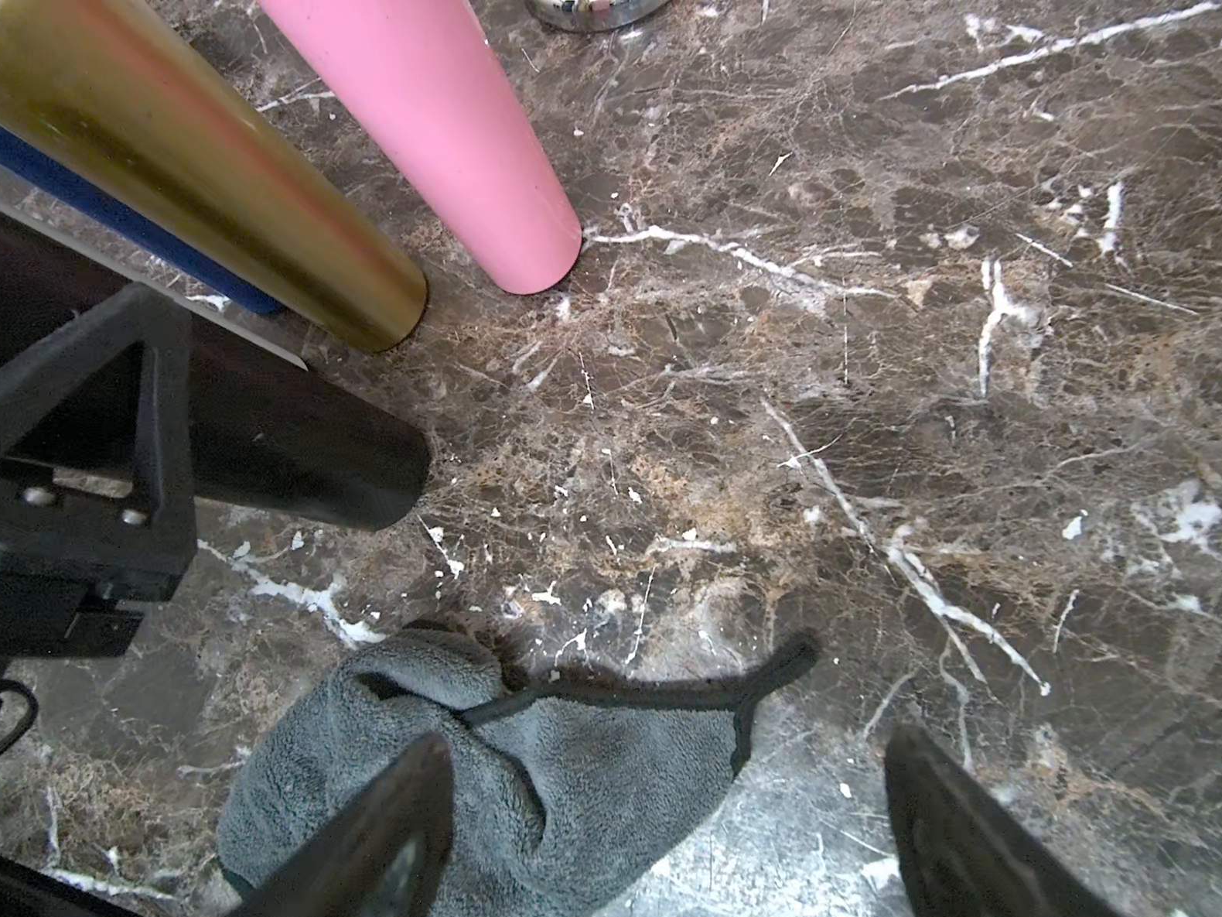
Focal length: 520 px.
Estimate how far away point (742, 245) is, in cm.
30.0
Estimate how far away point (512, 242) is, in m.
0.277
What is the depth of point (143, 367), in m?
0.158
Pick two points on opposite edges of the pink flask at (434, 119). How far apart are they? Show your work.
Real span ≈ 6.0 cm
Endpoints: (389, 157), (500, 65)
Span in the image = √((500 - 389)² + (157 - 65)²) = 144 px
